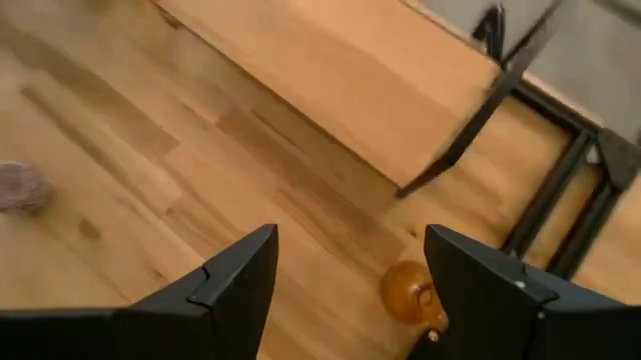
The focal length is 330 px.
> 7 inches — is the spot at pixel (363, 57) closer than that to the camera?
No
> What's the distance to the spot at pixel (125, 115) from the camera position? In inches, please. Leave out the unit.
16.6
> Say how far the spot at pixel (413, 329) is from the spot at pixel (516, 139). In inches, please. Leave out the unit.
10.6
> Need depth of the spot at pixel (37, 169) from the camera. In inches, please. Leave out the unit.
15.9
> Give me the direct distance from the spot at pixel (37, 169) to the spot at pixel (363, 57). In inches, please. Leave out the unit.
17.0
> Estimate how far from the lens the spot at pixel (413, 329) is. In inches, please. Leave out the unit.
14.7
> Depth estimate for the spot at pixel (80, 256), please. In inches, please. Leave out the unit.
15.2
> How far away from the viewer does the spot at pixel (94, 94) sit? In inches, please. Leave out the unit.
16.8
